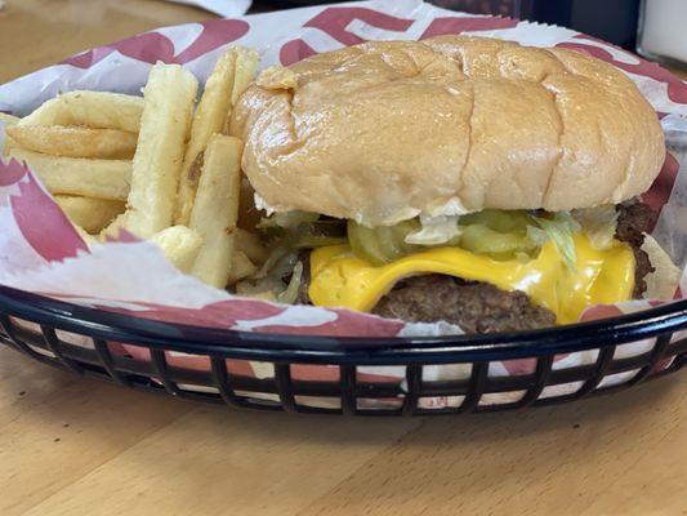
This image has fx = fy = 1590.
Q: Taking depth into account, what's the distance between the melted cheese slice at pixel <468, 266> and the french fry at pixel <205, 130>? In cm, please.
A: Estimated: 9.4 centimeters.
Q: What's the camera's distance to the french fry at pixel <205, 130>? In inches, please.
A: The depth is 18.0 inches.
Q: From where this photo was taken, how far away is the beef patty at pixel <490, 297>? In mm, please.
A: Roughly 411 millimeters from the viewpoint.
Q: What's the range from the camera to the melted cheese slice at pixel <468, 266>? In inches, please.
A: The camera is 16.3 inches from the melted cheese slice at pixel <468, 266>.
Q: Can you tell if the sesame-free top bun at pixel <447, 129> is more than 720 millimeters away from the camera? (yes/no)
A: No
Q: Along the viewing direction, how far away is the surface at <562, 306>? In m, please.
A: I'd estimate 0.426 meters.
